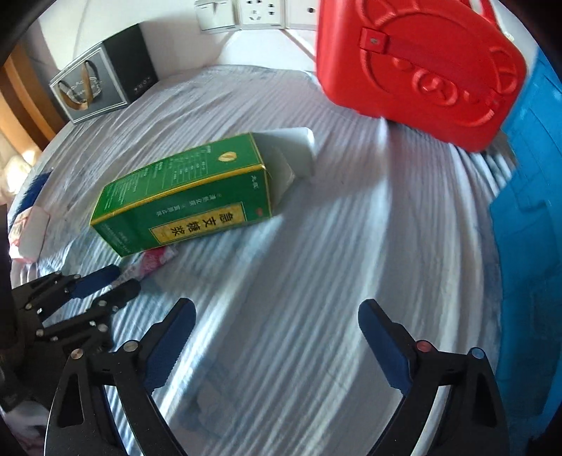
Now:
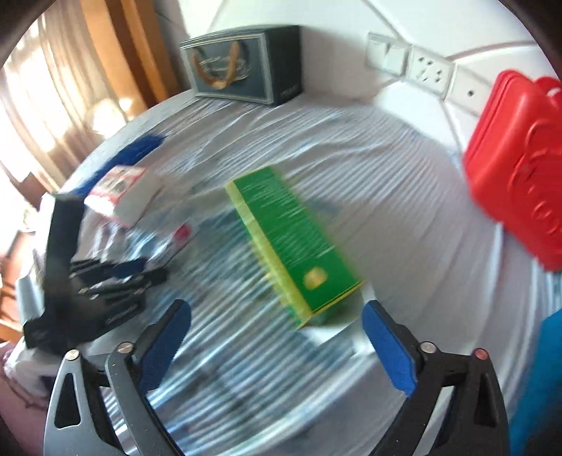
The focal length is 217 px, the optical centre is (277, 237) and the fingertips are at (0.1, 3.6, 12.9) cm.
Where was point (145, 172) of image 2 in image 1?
[32, 209]
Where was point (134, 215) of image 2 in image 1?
[36, 250]
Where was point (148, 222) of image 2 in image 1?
[46, 251]
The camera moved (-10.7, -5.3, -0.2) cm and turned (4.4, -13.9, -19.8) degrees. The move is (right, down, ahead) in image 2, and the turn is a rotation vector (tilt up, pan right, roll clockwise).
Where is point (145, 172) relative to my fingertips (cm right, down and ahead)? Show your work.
Same point in image 1: (32, 209)
Lens distortion: too large to triangulate
Depth ≈ 25.0 cm
Right of the camera ≈ -18.3 cm
Down from the camera ≈ -9.0 cm
From the fingertips = (right, down, depth) - fingertips = (-18.3, -9.0, 25.0) - (0.1, 3.6, 12.9) = (-18.4, -12.6, 12.1) cm
Between the fingers? no
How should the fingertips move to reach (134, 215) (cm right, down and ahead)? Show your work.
Same point in image 1: (36, 250)
Lens distortion: too large to triangulate
Depth ≈ 25.3 cm
Right of the camera ≈ -19.9 cm
Down from the camera ≈ -3.1 cm
From the fingertips = (right, down, depth) - fingertips = (-19.9, -3.1, 25.3) - (0.1, 3.6, 12.9) = (-20.0, -6.7, 12.4) cm
Between the fingers? no
